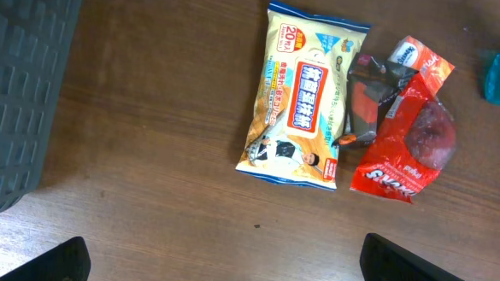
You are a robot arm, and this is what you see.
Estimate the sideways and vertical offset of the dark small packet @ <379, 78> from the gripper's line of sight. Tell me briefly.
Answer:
Approximately 19.7 cm to the right and 0.2 cm up.
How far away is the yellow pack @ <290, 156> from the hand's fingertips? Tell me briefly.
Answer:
26.8 cm in a straight line.
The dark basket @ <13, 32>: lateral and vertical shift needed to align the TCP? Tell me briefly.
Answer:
About 19.5 cm to the left and 6.1 cm up.
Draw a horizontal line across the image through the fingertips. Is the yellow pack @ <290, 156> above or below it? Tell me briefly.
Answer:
In the image, the yellow pack @ <290, 156> is above the fingertips.
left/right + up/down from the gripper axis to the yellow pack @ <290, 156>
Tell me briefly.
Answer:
Go 7.9 cm to the right and 8.6 cm down.
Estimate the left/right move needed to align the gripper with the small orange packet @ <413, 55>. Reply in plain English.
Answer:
24.1 cm to the right to line up with the small orange packet @ <413, 55>.
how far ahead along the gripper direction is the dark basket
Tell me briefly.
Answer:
Around 20.2 cm forward.
